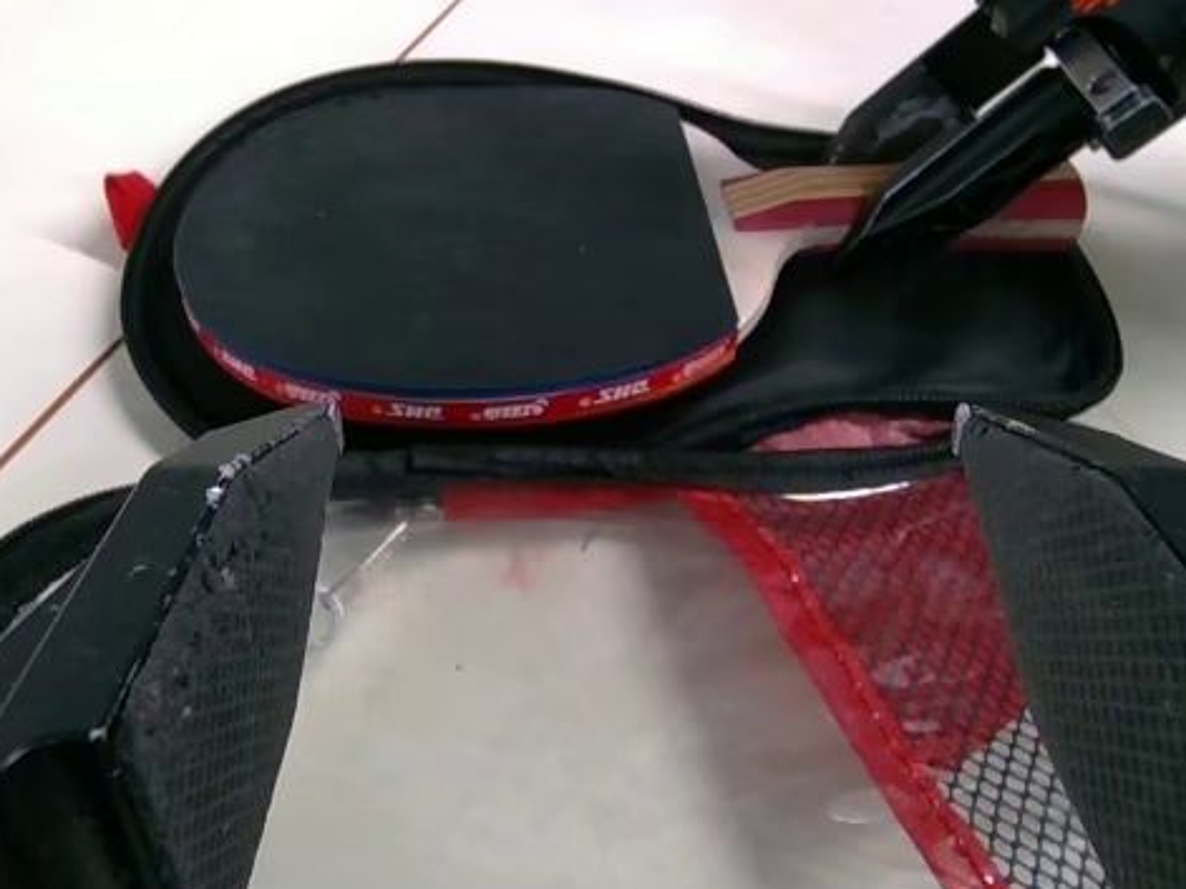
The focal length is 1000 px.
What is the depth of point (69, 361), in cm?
25.9
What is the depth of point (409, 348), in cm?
23.7
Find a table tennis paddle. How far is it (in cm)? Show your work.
Pixel: (459, 258)
Endpoints: (175, 258), (786, 258)
Span in the image = 786 - 175 = 611 px
Real span ≈ 16.0 cm
Depth = focal length · real span / span in the image = 1000 · 16.0 / 611 = 26.2 cm
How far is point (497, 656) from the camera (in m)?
0.213
